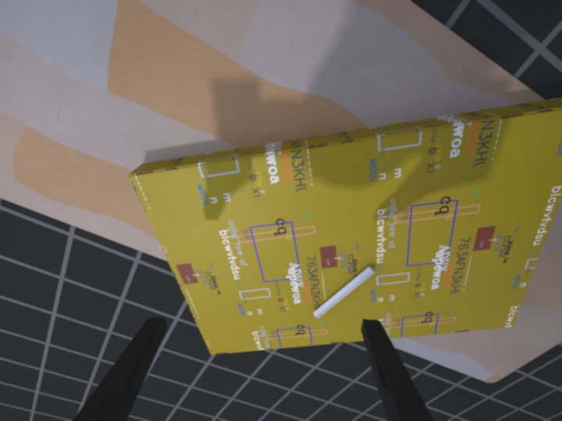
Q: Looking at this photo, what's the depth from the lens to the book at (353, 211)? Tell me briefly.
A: About 16.4 centimeters.
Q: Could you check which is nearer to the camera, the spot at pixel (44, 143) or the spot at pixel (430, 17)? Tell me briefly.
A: Looks like the spot at pixel (430, 17).
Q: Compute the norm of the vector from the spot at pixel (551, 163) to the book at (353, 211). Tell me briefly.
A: I'd say 10.7 centimeters.
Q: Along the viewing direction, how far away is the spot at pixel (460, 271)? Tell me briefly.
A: Roughly 18.6 centimeters from the viewpoint.
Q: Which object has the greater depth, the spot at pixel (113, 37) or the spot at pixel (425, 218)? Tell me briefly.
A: The spot at pixel (425, 218) is more distant.
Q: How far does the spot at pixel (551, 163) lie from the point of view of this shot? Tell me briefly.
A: That's 14.9 centimeters.
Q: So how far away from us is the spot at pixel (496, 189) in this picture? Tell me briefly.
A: 15.6 centimeters, roughly.
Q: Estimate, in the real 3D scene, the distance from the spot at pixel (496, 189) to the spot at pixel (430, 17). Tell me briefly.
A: About 9.8 centimeters.
